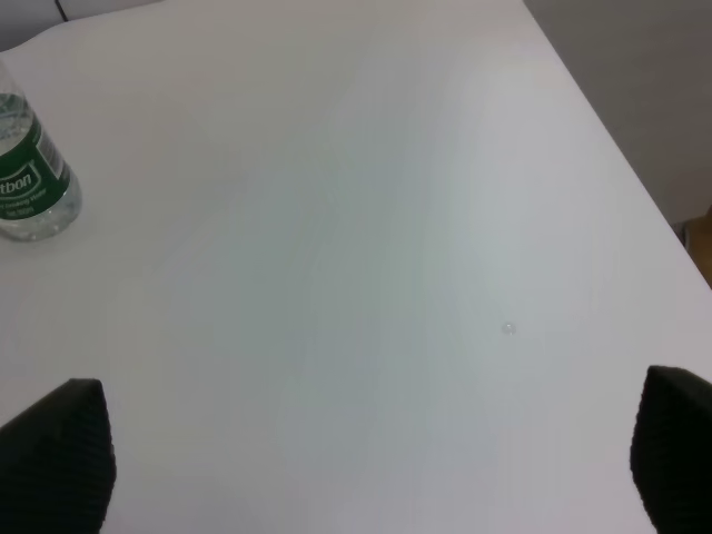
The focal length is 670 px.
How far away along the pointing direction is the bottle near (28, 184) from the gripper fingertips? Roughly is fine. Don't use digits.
Thirty-two centimetres.
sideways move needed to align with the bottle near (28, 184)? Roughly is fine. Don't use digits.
Twenty-one centimetres to the left.
